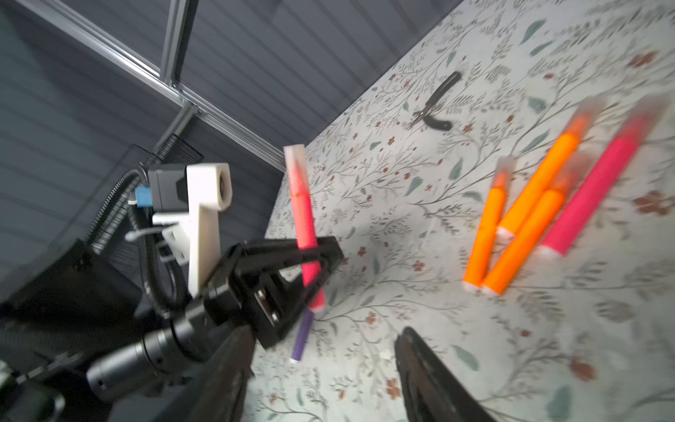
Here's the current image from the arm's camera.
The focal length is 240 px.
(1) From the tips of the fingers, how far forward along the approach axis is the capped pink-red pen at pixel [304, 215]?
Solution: Measured along the approach axis, the fingertips are short of the capped pink-red pen at pixel [304, 215] by 100 millimeters.
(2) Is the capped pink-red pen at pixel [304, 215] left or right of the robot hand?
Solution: From the hand's current position, the capped pink-red pen at pixel [304, 215] is to the left.
